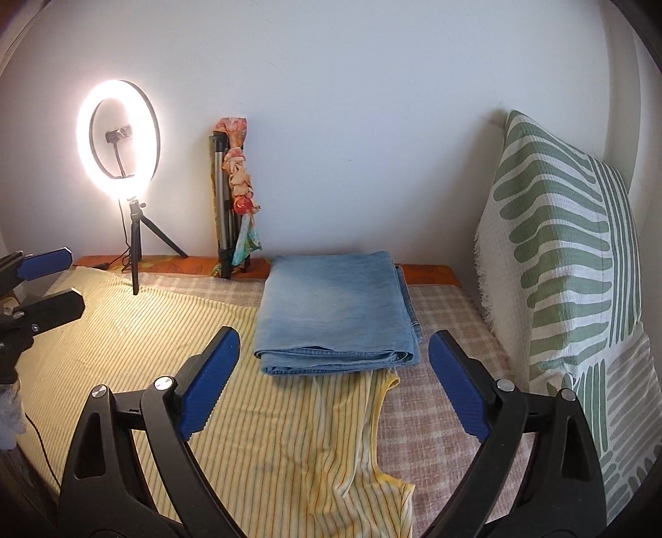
Which is at a greater distance from the camera, the spot at pixel (235, 61) or the spot at pixel (476, 300)?
Answer:
spot at pixel (476, 300)
Camera distance of the spot at pixel (474, 379) (inches)?
Answer:
2.8
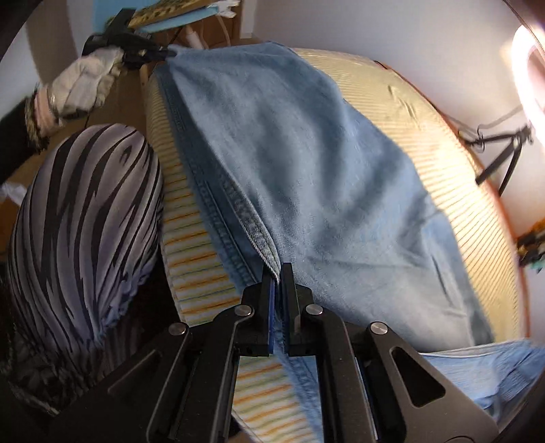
Which is at a greater distance from the camera, the spot at pixel (227, 189) or the spot at pixel (245, 150)?
Answer:
spot at pixel (245, 150)
Camera distance of the spot at pixel (176, 96) (inches)?
Answer:
8.2
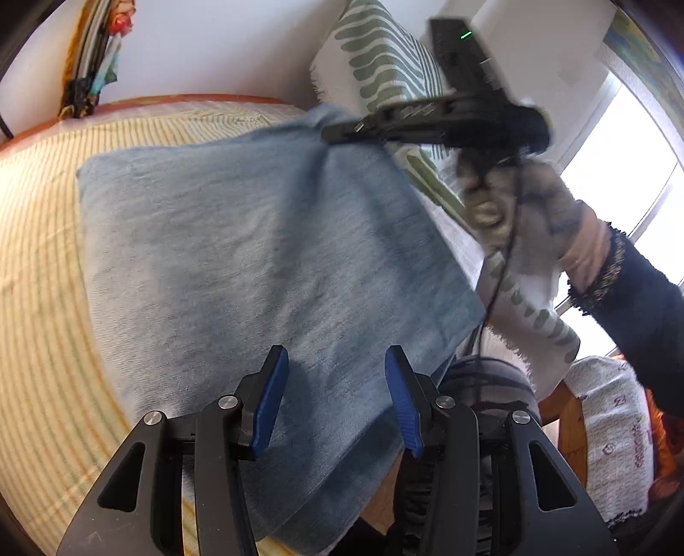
Which is at a greater distance from the camera, the spot at pixel (319, 154) or the spot at pixel (440, 435)?
Answer:
spot at pixel (319, 154)
Camera distance of the spot at pixel (254, 468) (inches)?
Answer:
3.3
